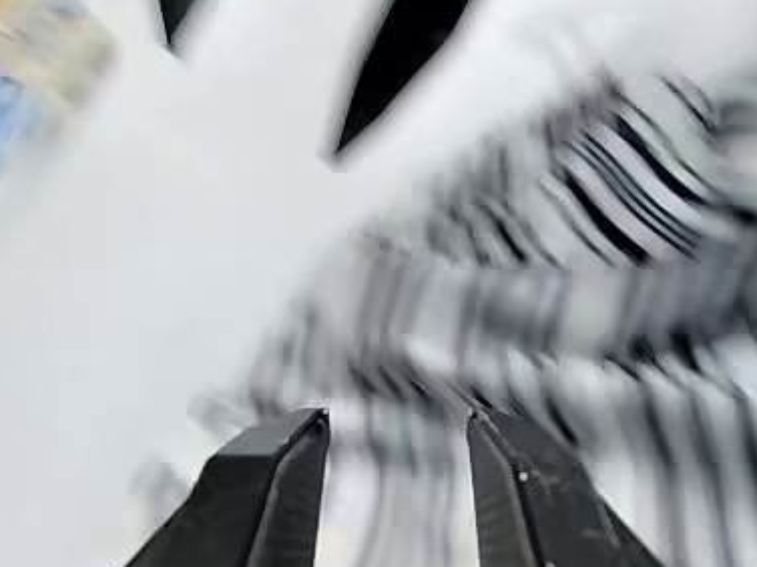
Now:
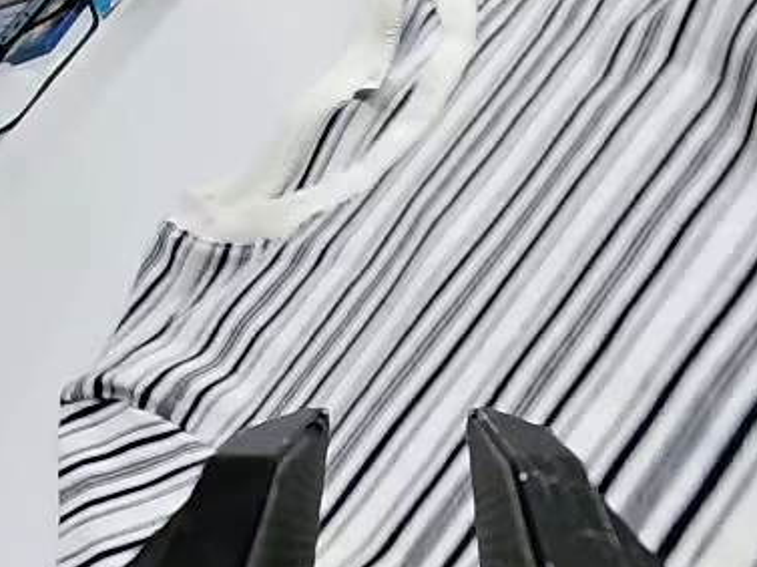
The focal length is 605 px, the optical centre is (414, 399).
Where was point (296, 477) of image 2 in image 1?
on the gripper
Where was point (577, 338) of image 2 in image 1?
hidden
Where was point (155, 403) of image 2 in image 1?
out of view
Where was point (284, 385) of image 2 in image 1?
out of view
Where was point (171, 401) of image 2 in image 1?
out of view
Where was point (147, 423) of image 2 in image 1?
out of view
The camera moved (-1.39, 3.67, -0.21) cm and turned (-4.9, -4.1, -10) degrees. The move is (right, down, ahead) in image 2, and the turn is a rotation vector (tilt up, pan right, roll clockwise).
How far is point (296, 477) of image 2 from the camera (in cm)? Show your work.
Same point in image 1: it moves with the camera, so can't triangulate
Depth by eye ≈ 7.8 cm
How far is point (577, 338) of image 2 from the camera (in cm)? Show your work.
Same point in image 1: hidden, so can't triangulate
Depth by eye ≈ 16.4 cm
